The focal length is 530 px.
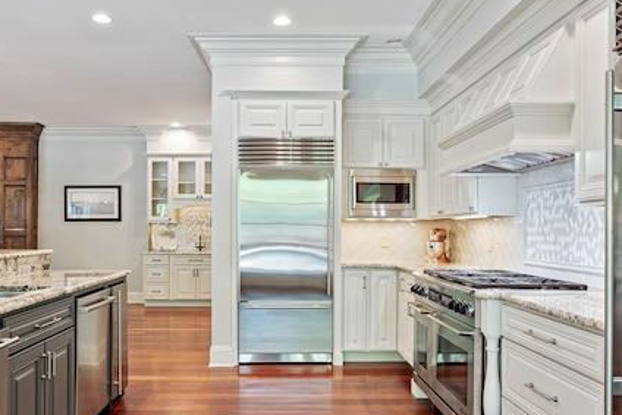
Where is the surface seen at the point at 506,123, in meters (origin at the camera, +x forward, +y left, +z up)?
(2.84, -1.01, 0.43)

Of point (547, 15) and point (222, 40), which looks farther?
point (222, 40)

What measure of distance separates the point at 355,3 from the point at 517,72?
55.6 inches

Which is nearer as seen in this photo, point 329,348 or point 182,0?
point 182,0

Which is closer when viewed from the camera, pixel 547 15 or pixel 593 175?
pixel 593 175

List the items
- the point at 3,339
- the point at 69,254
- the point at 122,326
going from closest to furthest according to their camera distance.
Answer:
the point at 3,339 → the point at 122,326 → the point at 69,254

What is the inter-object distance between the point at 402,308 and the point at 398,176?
1222mm

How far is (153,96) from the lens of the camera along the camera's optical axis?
6501 mm

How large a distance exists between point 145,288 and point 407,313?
16.0ft

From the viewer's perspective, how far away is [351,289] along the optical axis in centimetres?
473

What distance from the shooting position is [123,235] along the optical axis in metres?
8.56

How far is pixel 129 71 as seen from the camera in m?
5.51

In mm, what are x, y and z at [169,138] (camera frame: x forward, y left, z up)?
(8367, 2234, 1082)

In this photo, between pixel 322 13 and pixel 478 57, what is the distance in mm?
1214

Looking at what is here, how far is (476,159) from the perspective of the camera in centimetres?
325

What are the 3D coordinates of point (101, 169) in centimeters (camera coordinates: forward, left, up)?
(859, 341, 62)

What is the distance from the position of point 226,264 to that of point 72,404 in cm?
203

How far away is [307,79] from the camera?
4.72 meters

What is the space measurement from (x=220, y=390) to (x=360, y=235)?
203 cm

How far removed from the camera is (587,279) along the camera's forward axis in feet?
9.64

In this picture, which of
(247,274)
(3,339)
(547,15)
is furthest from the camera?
(247,274)

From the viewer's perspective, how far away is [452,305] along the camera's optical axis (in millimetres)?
3015

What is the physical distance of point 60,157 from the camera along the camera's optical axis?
854 centimetres
